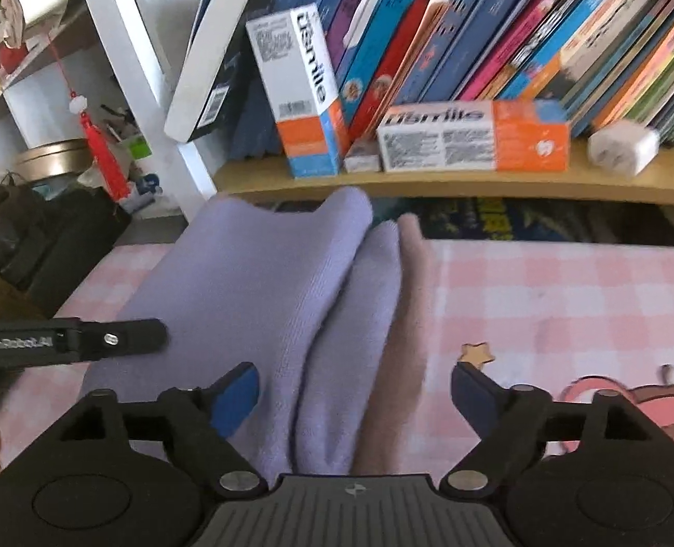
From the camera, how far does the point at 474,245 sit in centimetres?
26.7

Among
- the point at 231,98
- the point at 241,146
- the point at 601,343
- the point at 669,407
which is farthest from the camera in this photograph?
the point at 241,146

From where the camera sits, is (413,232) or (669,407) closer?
(669,407)

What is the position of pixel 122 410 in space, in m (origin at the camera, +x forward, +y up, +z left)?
(0.075, -0.031, 0.050)

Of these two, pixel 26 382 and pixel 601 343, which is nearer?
pixel 601 343

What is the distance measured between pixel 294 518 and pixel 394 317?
0.131 metres

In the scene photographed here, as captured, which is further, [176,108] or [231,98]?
[231,98]

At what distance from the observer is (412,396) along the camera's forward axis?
14.2 centimetres

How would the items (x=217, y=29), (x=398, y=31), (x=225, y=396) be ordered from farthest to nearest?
(x=398, y=31), (x=217, y=29), (x=225, y=396)

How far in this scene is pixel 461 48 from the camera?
256 mm

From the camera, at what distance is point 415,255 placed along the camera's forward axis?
210 mm

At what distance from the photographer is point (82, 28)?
0.373m

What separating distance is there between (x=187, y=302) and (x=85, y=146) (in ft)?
1.471

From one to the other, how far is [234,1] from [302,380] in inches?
9.76

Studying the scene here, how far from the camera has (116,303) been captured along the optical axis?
1.125 feet

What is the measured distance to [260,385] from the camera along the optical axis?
0.486ft

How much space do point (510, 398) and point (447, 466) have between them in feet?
0.307

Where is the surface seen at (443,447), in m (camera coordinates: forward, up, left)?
(0.168, -0.083, -0.050)

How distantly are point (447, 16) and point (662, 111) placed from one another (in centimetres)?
19.6

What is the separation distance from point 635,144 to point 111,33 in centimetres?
41.3

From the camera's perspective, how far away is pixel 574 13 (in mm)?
196

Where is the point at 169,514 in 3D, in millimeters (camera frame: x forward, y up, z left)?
(45, -36, 25)

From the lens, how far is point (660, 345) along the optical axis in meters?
0.161
